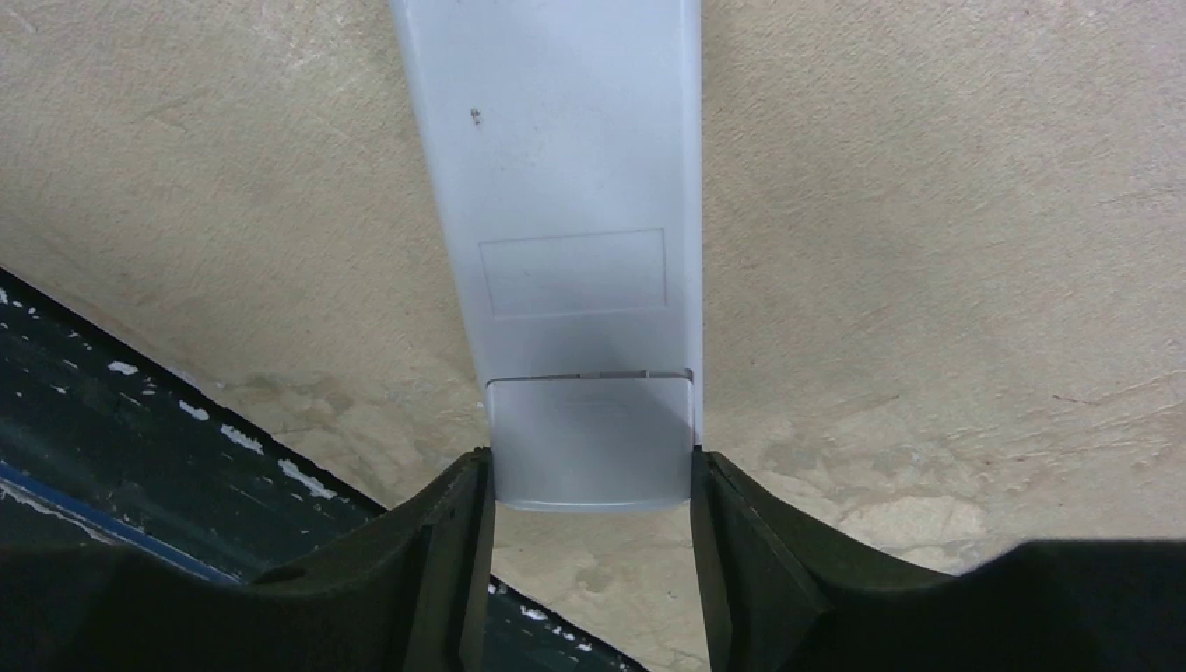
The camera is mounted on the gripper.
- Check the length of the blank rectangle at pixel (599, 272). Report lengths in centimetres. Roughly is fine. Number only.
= 4
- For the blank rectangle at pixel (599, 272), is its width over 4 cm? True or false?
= False.
